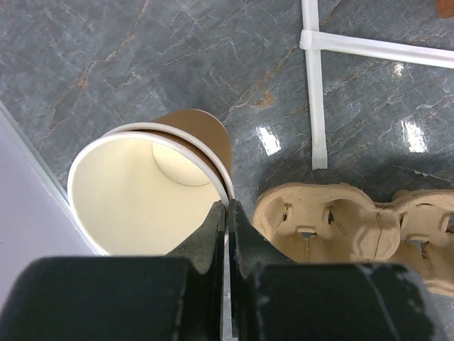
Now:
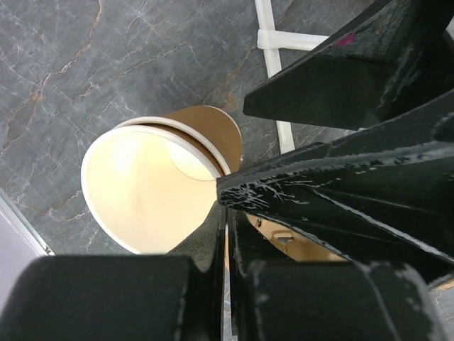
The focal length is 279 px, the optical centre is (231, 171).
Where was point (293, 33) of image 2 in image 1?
[337, 34]
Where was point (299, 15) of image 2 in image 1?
[346, 17]
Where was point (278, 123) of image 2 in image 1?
[312, 123]
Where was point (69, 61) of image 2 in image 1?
[113, 50]
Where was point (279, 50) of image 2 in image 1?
[321, 51]
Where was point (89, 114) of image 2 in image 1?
[129, 102]
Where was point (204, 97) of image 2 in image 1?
[241, 93]
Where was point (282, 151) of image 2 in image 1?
[313, 151]
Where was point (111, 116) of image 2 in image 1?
[150, 105]
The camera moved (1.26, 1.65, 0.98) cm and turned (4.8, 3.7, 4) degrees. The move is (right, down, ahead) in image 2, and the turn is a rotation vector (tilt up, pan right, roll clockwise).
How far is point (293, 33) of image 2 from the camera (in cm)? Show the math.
In image 1: (337, 34)
Lens distortion: small
Without the rotation = (337, 34) rotated by (-4.8, -3.7, -4) degrees = (305, 58)
Parallax in y = 58 - 33 = 25 px
Pixels from centre = 58 - 171 = -113 px
Depth = (focal length * move down - pixels from centre * move ahead) / parallax = (279 * 1.65 - (-113) * 0.98) / 25 = (460.35 - (-110.74)) / 25 = 571.09 / 25 = 22.8 cm
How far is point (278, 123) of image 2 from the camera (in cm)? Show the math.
In image 1: (312, 123)
Lens distortion: small
Without the rotation = (312, 123) rotated by (-4.8, -3.7, -4) degrees = (289, 143)
Parallax in y = 143 - 123 = 20 px
Pixels from centre = 143 - 171 = -28 px
Depth = (focal length * move down - pixels from centre * move ahead) / parallax = (279 * 1.65 - (-28) * 0.98) / 20 = (460.35 - (-27.44)) / 20 = 487.79 / 20 = 24.4 cm
